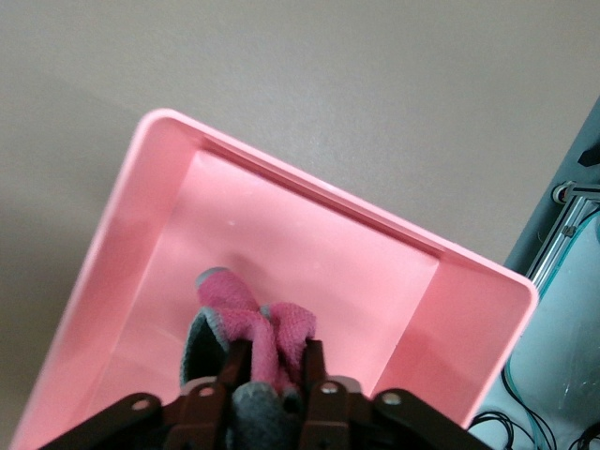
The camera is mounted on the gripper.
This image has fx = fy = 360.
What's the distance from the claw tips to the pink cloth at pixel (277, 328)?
1.6 cm
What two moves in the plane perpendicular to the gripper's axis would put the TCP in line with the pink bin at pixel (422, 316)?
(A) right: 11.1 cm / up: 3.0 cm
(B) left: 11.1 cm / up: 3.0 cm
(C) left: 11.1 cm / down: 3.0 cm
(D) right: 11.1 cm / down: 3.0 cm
(D)
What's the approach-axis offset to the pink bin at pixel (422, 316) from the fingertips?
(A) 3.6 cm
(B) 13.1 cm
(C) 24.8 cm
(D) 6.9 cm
(B)
